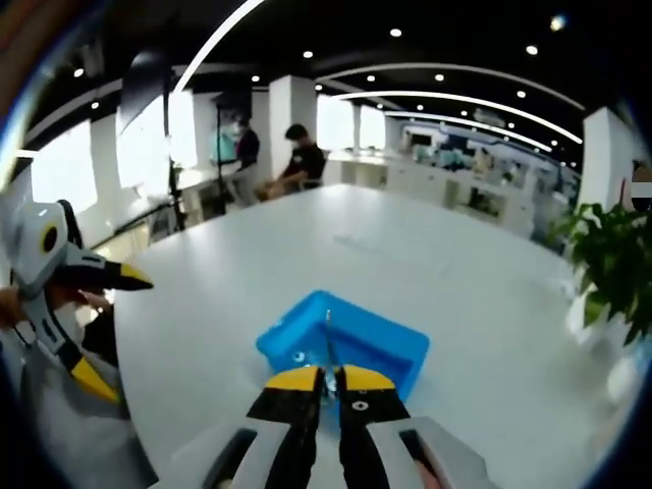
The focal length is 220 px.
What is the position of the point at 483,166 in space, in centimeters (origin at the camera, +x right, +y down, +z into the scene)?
(339.0, -204.8, 351.2)

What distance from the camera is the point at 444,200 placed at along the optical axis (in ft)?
7.232

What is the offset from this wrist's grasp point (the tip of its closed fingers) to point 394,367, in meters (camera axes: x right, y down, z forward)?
(0.081, 0.078, 0.121)

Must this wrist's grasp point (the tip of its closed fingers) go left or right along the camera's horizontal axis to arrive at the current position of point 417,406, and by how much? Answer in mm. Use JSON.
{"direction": "right", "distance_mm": 100}

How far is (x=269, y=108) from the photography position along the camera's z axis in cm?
308.8

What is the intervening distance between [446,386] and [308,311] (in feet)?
0.718

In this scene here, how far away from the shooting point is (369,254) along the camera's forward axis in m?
0.501

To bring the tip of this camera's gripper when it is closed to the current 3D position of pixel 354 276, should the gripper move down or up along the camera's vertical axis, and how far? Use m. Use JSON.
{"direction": "up", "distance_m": 0.029}

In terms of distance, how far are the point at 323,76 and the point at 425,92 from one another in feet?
6.766

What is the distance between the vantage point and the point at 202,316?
1.032 feet

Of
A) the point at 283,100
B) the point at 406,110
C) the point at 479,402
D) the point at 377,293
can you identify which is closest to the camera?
the point at 479,402

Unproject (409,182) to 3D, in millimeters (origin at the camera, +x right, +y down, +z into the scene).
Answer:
(953, -915, 2327)

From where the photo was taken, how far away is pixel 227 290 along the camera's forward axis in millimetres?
378

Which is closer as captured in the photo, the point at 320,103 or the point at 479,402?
the point at 479,402

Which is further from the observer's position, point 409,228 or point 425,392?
point 409,228

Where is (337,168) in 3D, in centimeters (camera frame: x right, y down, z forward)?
(12.6, -128.8, 285.5)

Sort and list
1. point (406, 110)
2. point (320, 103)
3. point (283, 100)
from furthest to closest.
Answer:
point (406, 110) > point (320, 103) > point (283, 100)

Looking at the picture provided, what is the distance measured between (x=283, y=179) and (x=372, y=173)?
178.0cm

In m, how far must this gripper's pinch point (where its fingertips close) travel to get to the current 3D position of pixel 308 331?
0.180

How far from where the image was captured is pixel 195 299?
1.148 ft

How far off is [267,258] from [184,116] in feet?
12.267

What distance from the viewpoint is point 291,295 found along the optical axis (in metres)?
0.371

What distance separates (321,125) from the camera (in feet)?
12.785

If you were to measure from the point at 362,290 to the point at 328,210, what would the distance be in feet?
1.483

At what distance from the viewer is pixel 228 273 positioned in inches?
16.72

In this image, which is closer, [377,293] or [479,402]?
[479,402]
